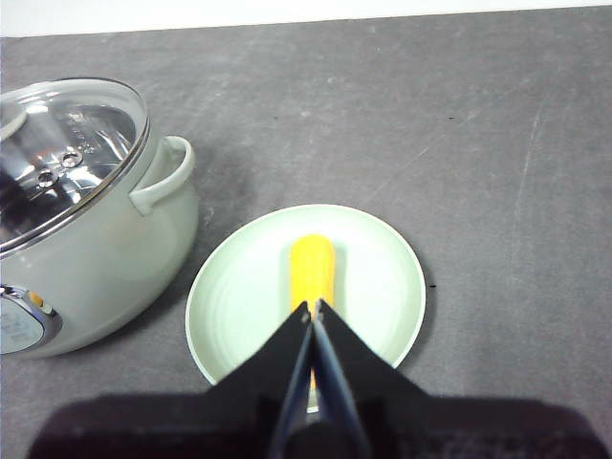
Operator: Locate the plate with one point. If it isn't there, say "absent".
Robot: column 229, row 297
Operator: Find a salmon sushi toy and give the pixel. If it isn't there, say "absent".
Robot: absent
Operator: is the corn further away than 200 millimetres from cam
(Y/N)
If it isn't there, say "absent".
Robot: Y
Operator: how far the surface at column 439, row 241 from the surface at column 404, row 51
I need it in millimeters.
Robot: around 368 millimetres
